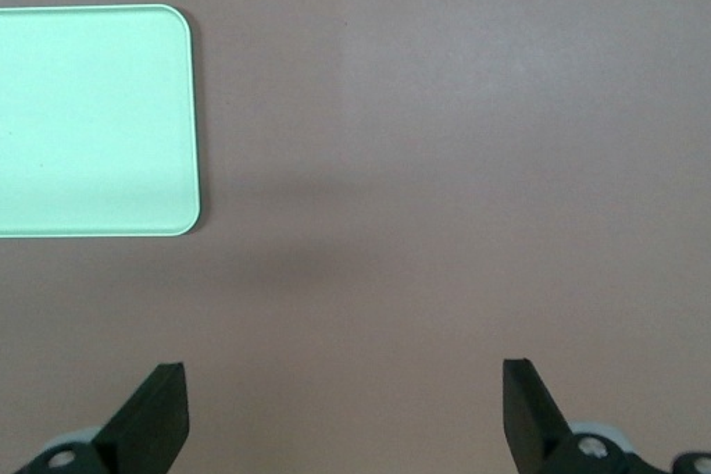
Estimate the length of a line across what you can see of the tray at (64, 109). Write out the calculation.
Real span ≈ 26.7 cm
Opposite edges: (64, 7), (66, 235)
Apparent span = √((66 - 64)² + (235 - 7)²) = 228 px
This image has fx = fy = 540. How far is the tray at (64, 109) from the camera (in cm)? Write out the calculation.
Depth = focal length × real span / apparent span = 540 × 26.7 / 228 = 63.2 cm
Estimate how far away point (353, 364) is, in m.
0.660
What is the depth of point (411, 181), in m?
0.629
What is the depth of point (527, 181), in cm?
62.4
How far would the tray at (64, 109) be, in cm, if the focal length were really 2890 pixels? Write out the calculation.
Depth = focal length × real span / apparent span = 2890 × 26.7 / 228 = 338.4 cm
